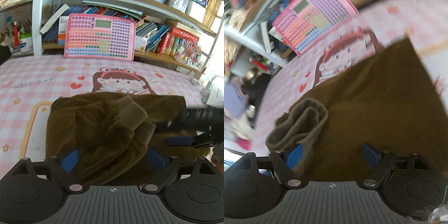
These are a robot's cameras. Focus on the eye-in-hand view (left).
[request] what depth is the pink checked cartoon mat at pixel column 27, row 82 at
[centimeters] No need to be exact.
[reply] It's roughly 35 cm from the lens.
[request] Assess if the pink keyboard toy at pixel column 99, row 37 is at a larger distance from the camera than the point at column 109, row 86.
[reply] yep
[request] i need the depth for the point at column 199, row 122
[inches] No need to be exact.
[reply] The depth is 5 in.
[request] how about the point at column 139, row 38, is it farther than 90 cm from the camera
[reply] nope
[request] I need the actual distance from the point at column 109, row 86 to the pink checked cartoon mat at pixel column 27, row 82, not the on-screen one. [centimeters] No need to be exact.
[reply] Approximately 27 cm.
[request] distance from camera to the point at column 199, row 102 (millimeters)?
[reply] About 449 mm from the camera.
